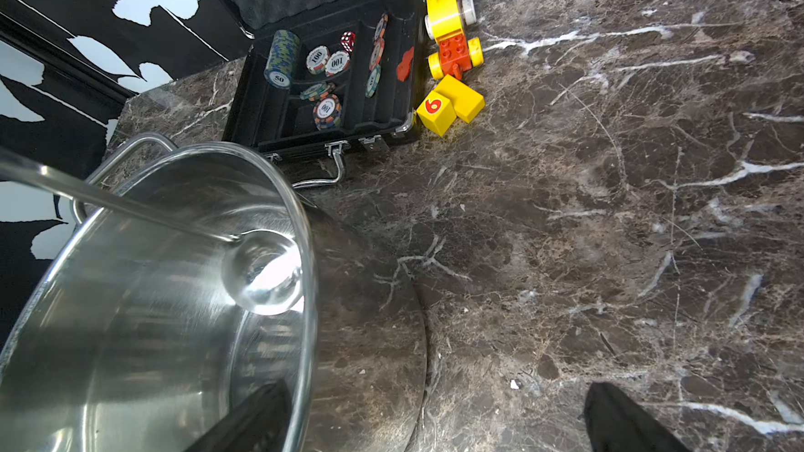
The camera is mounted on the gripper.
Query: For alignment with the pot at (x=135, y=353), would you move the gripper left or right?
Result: left
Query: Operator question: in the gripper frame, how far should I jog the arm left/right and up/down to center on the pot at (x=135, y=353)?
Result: left: 10.1 in, then down: 4.9 in
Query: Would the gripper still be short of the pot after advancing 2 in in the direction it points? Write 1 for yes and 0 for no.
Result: 1
